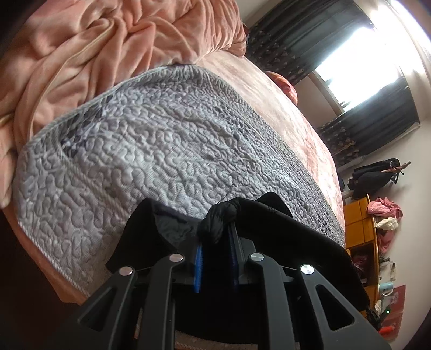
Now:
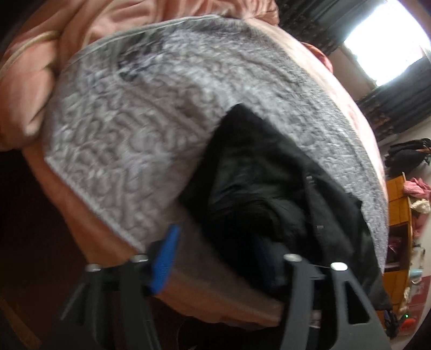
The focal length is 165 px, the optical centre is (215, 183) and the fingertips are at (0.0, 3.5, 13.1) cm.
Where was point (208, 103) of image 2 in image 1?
[128, 185]
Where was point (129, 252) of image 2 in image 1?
[81, 295]
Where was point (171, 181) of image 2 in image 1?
[102, 250]
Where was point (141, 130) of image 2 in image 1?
[79, 209]
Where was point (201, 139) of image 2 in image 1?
[122, 218]
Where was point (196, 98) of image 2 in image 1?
[119, 180]
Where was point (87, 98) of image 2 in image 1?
[41, 175]
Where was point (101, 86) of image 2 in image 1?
[49, 163]
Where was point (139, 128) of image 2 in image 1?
[78, 208]
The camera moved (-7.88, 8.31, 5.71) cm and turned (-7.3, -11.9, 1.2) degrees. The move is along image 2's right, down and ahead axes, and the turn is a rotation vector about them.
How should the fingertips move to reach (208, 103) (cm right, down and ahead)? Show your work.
Match in image 1: (128, 185)
Lens distortion: too large to triangulate
Estimated depth ≈ 21.2 cm
Right of the camera ≈ -1.0 cm
Down from the camera ≈ -11.1 cm
Offset = (right, down, depth) - fingertips = (-1.0, -11.1, 21.2) - (0.0, 3.5, 13.1) = (-1.0, -14.6, 8.1) cm
Would the fingertips close on that exact spot? no
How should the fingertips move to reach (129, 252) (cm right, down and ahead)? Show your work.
Match in image 1: (81, 295)
Lens distortion: too large to triangulate
Estimated depth ≈ 14.7 cm
Right of the camera ≈ -9.1 cm
Down from the camera ≈ 7.3 cm
Offset = (right, down, depth) - fingertips = (-9.1, 7.3, 14.7) - (0.0, 3.5, 13.1) = (-9.1, 3.8, 1.6) cm
Would the fingertips close on that exact spot? no
